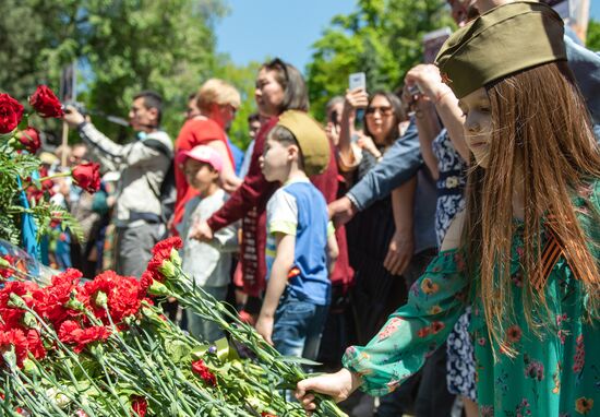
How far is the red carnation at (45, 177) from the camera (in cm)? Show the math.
Edge pixels: (41, 166), (49, 189)
Actual size ≈ 9.5 cm
Apparent size = sqrt((49 - 41)^2 + (189 - 166)^2) = 24 px
Focal length ≈ 760 px
Distance from the camera = focal length * actual size / apparent size = 760 * 9.5 / 24 = 300.8 cm
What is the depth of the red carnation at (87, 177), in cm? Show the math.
Edge pixels: (90, 161), (90, 193)
Actual size ≈ 11.2 cm
Apparent size = 193 - 161 = 32 px
Distance from the camera = focal length * actual size / apparent size = 760 * 11.2 / 32 = 266.0 cm
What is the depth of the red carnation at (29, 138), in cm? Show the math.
Edge pixels: (21, 130), (38, 150)
Actual size ≈ 9.7 cm
Apparent size = sqrt((38 - 21)^2 + (150 - 130)^2) = 26 px
Distance from the camera = focal length * actual size / apparent size = 760 * 9.7 / 26 = 283.5 cm
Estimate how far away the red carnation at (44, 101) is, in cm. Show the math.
Edge pixels: (29, 102), (61, 103)
Actual size ≈ 11.3 cm
Apparent size = sqrt((61 - 29)^2 + (103 - 102)^2) = 32 px
Distance from the camera = focal length * actual size / apparent size = 760 * 11.3 / 32 = 268.4 cm
